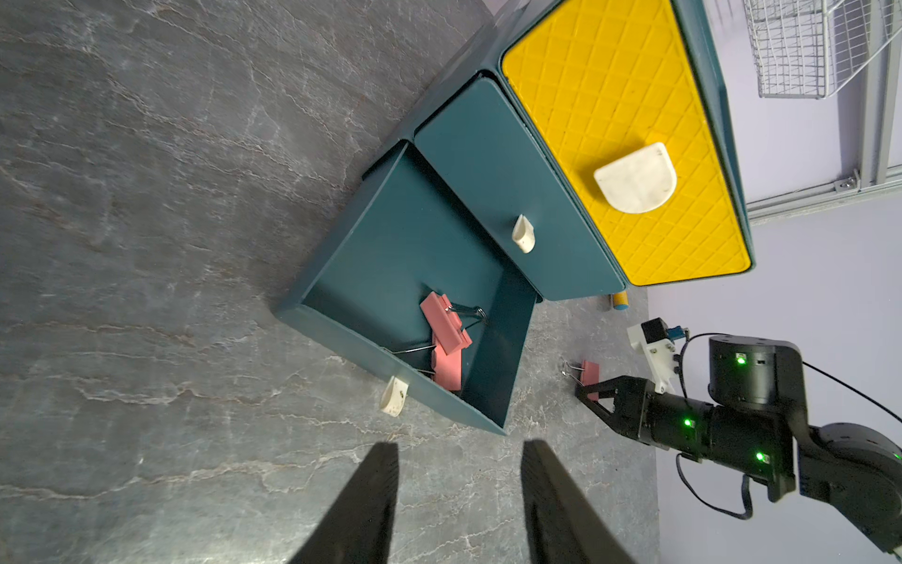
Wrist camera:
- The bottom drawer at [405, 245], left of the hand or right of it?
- Left.
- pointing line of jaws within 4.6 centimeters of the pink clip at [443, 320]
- No.
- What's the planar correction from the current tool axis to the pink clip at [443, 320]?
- 1.0 centimeters to the left; 7.0 centimeters down.
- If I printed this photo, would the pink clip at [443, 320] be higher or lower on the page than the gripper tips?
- Higher.
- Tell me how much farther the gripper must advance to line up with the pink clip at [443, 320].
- 17.2 centimeters.
